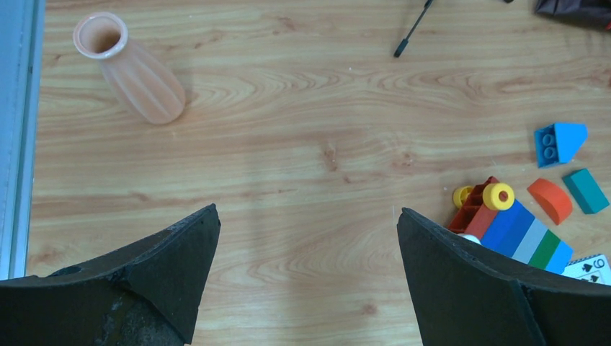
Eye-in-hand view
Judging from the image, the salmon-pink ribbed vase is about 11.9 cm long.
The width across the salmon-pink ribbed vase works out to 4.4 cm.
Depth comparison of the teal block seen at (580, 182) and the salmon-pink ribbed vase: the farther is the teal block.
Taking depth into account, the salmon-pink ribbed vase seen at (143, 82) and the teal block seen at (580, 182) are 48.3 cm apart.
